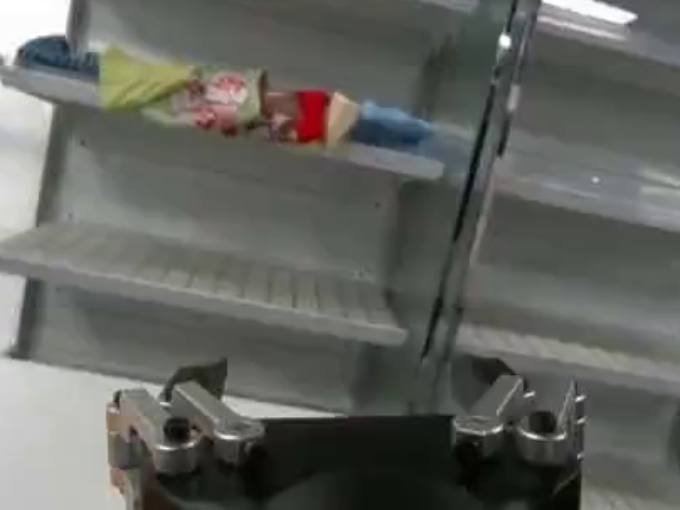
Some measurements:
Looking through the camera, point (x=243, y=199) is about 147 centimeters away.
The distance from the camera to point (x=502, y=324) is 141 centimeters.
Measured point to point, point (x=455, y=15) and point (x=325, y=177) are 51 centimeters apart.
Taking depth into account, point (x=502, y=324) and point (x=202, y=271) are 75 centimeters apart.
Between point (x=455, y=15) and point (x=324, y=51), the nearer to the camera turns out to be point (x=455, y=15).
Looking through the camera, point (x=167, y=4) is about 138 centimeters away.
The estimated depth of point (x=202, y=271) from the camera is 127 centimeters.
